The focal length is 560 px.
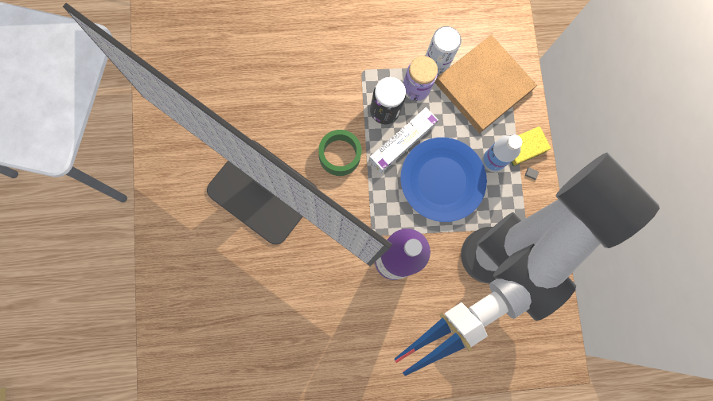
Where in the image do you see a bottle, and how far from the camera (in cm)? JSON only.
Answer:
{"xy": [404, 255], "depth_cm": 101.9}

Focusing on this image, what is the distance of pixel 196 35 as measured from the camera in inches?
54.24

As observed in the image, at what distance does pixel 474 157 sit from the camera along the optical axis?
52.47 inches

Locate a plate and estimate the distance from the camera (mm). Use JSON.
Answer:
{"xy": [443, 179], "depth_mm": 1336}

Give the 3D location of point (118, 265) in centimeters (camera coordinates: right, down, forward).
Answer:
(-79.7, 21.7, 188.2)

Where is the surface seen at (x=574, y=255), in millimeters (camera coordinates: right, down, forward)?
(347, 87, 894)

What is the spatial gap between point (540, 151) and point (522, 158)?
0.159 feet

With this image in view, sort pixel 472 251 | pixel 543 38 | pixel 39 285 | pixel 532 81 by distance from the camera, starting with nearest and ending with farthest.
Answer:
pixel 472 251, pixel 532 81, pixel 39 285, pixel 543 38

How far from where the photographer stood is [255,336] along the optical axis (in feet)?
4.11

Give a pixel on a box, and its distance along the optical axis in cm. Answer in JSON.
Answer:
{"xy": [485, 83], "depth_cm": 135.4}

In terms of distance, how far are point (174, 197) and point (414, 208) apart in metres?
0.56

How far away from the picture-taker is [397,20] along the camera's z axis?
1.41 meters

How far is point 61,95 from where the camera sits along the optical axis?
4.944ft

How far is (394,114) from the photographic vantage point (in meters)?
1.29

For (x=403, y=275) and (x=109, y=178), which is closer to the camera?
(x=403, y=275)

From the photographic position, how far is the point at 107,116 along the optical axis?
6.477ft

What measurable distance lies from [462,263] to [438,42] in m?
0.51

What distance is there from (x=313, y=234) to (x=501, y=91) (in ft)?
1.85

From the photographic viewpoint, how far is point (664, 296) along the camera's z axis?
140.4cm

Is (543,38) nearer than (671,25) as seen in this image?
No
